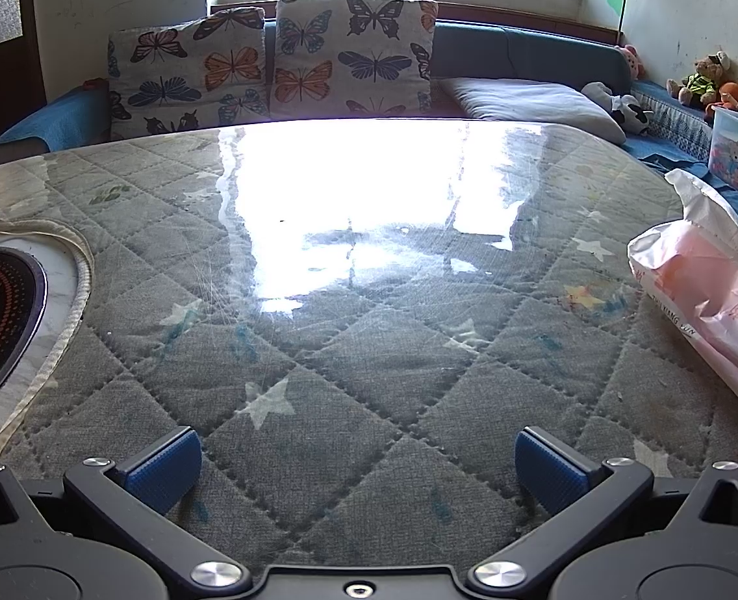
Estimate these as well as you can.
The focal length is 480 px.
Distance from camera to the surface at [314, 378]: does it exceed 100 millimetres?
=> Yes
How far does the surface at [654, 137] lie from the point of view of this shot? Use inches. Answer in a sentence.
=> The camera is separated from the surface at [654, 137] by 67.6 inches.
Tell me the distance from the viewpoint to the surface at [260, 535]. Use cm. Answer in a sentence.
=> The depth of the surface at [260, 535] is 13.0 centimetres.
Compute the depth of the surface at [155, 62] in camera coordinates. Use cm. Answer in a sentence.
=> In camera coordinates, the surface at [155, 62] has a depth of 151.5 centimetres.
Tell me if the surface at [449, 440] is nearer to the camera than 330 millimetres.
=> Yes
